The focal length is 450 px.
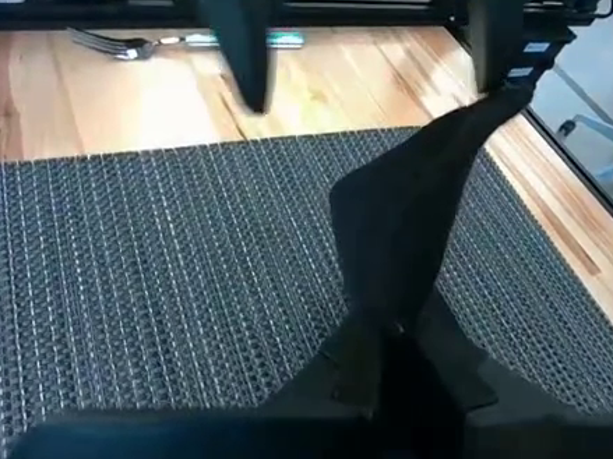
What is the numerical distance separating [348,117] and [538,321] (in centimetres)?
20.9

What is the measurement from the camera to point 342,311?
26.3 centimetres

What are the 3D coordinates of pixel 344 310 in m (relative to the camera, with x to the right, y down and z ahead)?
(0.023, 0.047, 0.264)

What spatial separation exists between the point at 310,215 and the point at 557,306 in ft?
0.602

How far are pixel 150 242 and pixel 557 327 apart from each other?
26.5 centimetres

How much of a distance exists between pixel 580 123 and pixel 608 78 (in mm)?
599

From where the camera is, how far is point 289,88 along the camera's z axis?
1.218 feet

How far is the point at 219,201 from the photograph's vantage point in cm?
28.9

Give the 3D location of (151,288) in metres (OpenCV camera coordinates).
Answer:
(-0.081, 0.031, 0.246)

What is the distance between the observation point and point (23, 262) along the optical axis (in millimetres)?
240

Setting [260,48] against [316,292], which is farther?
[316,292]

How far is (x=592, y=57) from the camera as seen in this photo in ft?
7.890

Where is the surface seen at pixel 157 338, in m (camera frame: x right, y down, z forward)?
(-0.074, 0.054, 0.232)

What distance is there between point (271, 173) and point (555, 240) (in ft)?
0.738

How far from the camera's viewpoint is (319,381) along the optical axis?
0.212ft

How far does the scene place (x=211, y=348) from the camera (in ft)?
0.768

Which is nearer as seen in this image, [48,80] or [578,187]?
[48,80]

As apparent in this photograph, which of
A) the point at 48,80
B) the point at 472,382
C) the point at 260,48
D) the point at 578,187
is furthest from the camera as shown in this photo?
the point at 578,187

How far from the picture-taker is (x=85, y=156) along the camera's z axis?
0.287 m

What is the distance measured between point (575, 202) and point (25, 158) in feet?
1.338

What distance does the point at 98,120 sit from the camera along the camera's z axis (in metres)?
0.306

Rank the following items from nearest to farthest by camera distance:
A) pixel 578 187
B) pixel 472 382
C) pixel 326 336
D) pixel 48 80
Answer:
pixel 472 382, pixel 326 336, pixel 48 80, pixel 578 187

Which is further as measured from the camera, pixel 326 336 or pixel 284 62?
pixel 284 62
